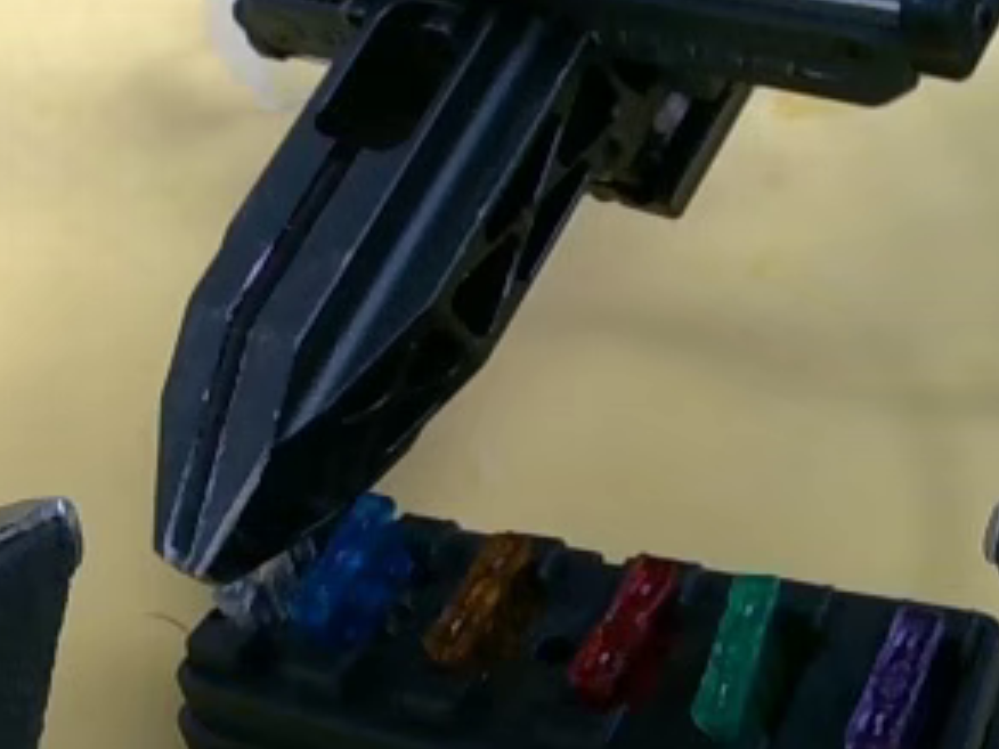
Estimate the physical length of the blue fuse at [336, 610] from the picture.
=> That's around 17 millimeters.
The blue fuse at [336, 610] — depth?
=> Somewhere near 152 millimeters.
